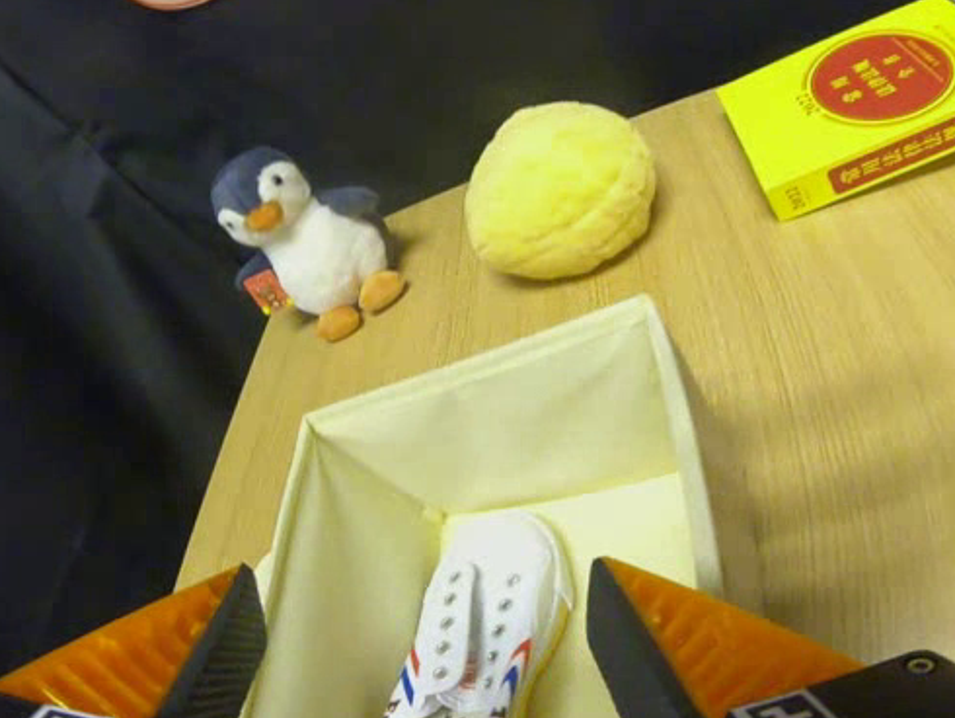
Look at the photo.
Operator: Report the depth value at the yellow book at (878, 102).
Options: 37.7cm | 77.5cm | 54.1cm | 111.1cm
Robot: 37.7cm
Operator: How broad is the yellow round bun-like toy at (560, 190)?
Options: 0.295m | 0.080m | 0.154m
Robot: 0.154m
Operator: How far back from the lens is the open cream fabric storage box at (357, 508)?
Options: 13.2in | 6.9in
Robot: 13.2in
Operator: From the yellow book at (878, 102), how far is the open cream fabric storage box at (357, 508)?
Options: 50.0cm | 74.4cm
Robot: 50.0cm
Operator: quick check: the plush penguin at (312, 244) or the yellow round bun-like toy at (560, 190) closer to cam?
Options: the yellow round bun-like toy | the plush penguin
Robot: the yellow round bun-like toy
